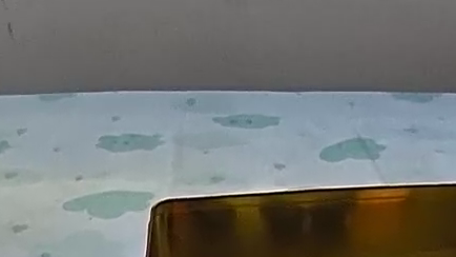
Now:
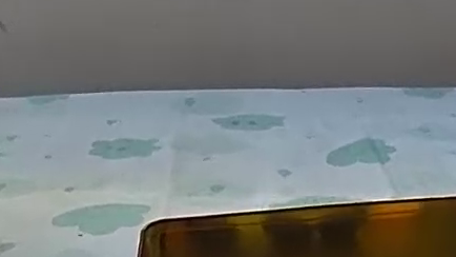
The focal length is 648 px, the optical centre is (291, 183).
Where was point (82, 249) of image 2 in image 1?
[92, 230]
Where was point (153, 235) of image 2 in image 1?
[161, 214]
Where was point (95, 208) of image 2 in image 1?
[102, 194]
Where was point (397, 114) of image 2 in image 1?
[387, 116]
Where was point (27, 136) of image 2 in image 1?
[37, 130]
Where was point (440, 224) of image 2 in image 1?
[423, 210]
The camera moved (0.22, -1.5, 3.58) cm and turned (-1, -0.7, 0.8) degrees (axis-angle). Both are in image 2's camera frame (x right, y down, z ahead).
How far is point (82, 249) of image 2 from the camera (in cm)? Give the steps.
Match in image 1: (92, 230)
Lens distortion: too large to triangulate
Estimated depth ≈ 40.6 cm
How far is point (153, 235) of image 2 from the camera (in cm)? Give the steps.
Match in image 1: (161, 214)
Lens distortion: small
Without the rotation = (161, 214) rotated by (1, 0.7, -0.8) degrees = (170, 204)
Disparity in y = 204 − 235 = -31 px
Pixels from centre = 204 − 183 = 21 px
Depth = (focal length × move down − pixels from centre × move ahead) / disparity = (648 × (-1.5) − 21 × 3.58) / (-31) = (-972 − 75.18) / (-31) = -1047.18 / (-31) = 33.8 cm
